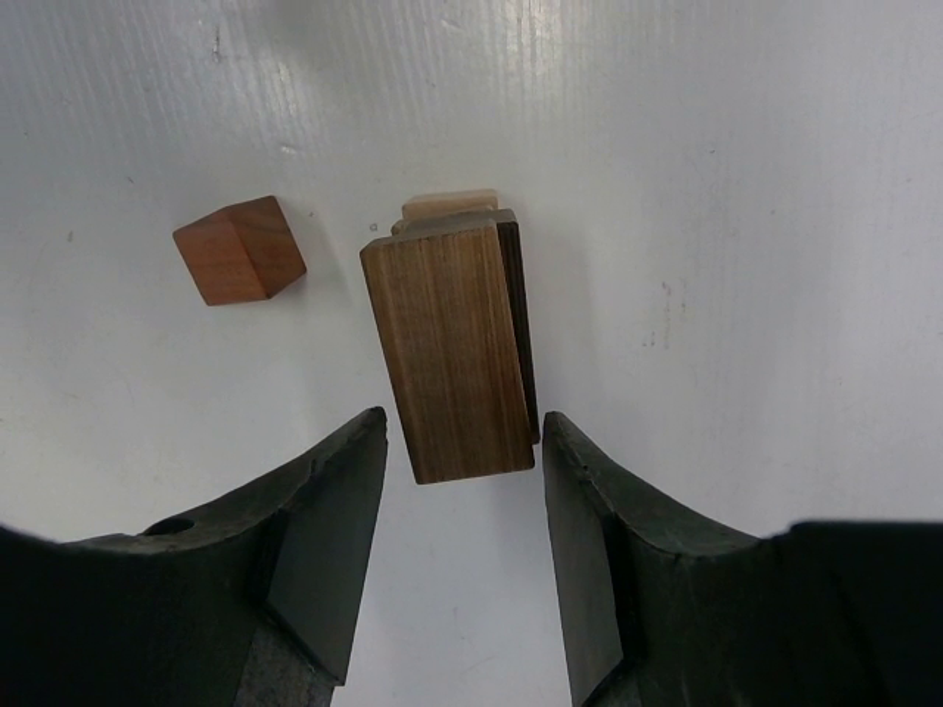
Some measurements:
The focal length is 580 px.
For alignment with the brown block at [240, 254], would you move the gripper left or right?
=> left
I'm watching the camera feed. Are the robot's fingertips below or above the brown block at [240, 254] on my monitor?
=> below
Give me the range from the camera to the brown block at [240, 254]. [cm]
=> 17.3
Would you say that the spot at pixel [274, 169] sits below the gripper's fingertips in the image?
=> no
